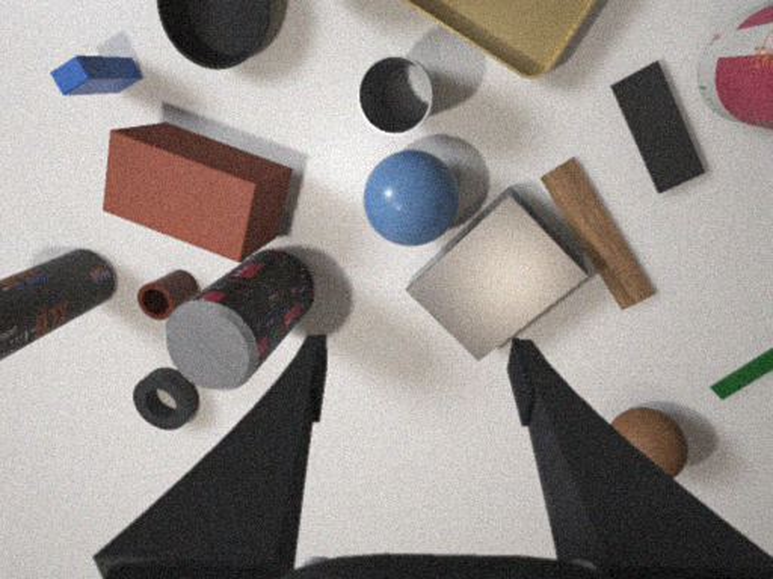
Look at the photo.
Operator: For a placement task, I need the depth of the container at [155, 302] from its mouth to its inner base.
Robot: 3.7 centimeters.
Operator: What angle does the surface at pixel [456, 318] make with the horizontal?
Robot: 0 deg.
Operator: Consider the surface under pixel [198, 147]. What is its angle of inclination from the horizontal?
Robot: 90 deg.
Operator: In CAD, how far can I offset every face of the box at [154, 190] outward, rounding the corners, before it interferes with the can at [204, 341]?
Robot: 0.8 centimeters.
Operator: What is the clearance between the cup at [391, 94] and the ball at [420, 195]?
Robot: 1.3 centimeters.
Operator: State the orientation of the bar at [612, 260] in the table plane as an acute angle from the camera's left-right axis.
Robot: 54 deg.
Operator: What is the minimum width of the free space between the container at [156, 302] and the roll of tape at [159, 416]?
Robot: 7.5 centimeters.
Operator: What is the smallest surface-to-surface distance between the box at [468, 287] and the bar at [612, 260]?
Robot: 0.5 centimeters.
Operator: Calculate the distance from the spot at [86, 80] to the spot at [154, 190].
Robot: 8.5 centimeters.
